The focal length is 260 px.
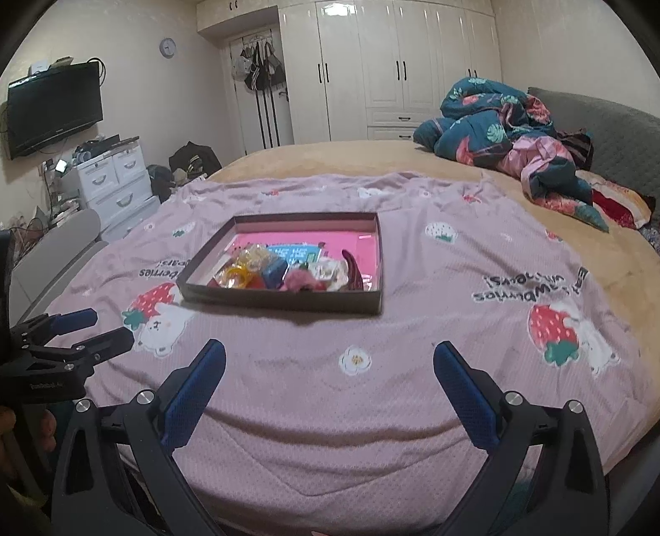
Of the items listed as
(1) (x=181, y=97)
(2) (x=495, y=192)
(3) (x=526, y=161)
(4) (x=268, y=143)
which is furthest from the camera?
(4) (x=268, y=143)

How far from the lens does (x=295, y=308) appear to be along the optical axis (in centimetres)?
32.6

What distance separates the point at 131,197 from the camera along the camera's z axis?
1.215m

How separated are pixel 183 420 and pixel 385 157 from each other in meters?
1.241

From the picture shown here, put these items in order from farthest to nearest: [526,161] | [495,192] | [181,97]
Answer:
1. [181,97]
2. [526,161]
3. [495,192]

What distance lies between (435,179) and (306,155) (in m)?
0.791

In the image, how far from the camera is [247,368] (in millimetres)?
255

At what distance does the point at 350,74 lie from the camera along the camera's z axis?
206.4 centimetres

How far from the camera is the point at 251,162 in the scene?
1255 mm

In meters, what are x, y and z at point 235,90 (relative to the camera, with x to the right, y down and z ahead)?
(-1.246, -2.355, 2.652)

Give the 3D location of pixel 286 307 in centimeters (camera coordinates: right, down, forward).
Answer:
(-5.6, 5.1, 32.6)

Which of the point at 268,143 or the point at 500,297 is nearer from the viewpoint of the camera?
the point at 500,297

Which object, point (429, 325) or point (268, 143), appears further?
point (268, 143)

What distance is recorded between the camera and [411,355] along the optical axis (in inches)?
9.85

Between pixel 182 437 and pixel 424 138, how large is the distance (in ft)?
5.004

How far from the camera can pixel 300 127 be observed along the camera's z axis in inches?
96.77

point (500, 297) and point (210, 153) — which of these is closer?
point (500, 297)

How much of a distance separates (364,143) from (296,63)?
5.014 ft

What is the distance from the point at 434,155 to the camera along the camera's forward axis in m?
1.185

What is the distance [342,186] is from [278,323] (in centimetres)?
48.2

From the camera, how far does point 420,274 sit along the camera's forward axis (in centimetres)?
36.0

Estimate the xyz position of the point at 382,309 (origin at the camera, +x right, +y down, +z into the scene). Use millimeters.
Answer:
(67, 52, 318)

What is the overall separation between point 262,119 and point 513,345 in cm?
353.3
